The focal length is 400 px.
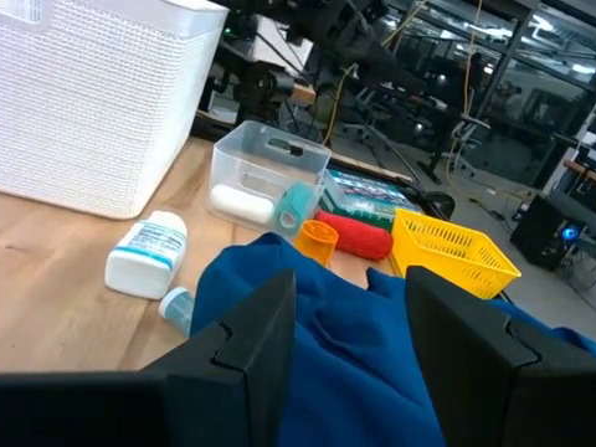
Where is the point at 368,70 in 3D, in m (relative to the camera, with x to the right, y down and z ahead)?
(0.106, -0.230, 0.601)

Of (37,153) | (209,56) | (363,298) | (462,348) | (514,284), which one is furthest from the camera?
(514,284)

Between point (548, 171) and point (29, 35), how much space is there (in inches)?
219.92

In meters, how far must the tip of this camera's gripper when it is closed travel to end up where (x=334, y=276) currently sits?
0.244

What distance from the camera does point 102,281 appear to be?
33.8cm

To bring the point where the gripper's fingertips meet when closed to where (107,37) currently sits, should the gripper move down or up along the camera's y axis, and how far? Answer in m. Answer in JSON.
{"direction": "up", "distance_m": 0.168}

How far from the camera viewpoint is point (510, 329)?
68 millimetres

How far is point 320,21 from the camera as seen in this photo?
536mm

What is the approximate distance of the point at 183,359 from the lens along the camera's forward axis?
63mm

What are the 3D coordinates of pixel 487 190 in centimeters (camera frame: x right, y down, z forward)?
(218.8, -38.0, 454.7)

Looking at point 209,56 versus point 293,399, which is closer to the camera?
point 293,399

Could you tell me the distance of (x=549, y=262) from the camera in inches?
120.88

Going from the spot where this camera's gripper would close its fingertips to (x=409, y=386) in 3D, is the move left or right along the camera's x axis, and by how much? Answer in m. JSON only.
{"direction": "right", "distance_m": 0.036}

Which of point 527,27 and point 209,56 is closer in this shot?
point 209,56

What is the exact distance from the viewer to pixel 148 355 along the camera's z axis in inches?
11.30

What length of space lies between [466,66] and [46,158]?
4796 mm

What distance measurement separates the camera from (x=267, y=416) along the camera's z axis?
7.5 centimetres

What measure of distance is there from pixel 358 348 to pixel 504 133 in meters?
5.315

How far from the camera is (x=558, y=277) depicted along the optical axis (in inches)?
118.27

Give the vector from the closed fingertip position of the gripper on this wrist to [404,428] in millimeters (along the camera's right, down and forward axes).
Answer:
(27, 65, 53)

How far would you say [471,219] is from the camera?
350.6 cm

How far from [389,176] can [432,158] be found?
13.093ft

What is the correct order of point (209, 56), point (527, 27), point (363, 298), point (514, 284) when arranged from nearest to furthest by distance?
1. point (363, 298)
2. point (209, 56)
3. point (514, 284)
4. point (527, 27)

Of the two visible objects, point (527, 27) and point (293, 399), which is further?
point (527, 27)

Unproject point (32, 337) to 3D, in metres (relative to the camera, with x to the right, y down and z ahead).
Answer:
(-0.173, 0.074, 0.272)

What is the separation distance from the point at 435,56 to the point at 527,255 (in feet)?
8.029

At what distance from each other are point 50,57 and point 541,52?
5.412 meters
